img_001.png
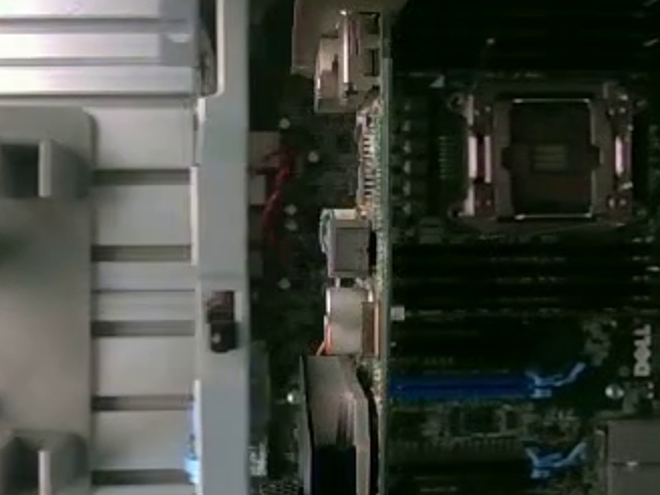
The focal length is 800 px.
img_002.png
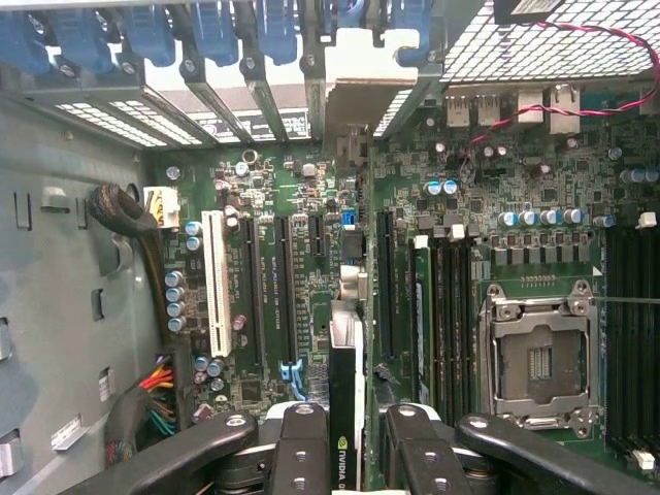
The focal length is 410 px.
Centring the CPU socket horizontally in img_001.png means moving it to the left.
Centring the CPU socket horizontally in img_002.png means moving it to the left.
